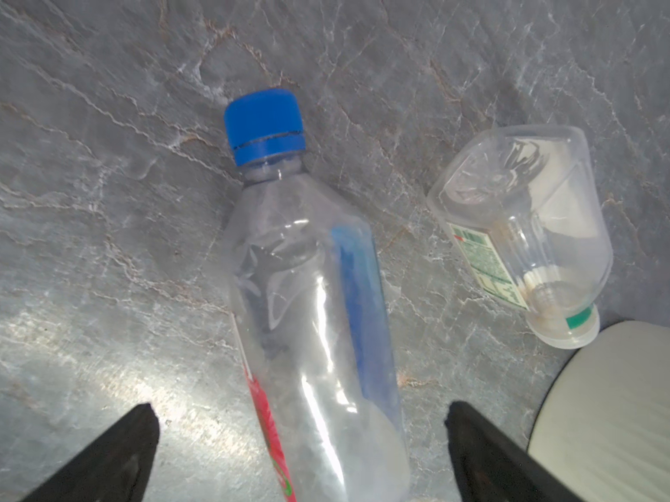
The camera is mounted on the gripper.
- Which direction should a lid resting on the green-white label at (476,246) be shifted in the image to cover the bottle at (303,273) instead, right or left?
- Left.
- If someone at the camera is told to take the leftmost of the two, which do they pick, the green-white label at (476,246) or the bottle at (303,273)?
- The bottle.
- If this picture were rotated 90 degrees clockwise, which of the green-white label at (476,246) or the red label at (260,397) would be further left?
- The red label.
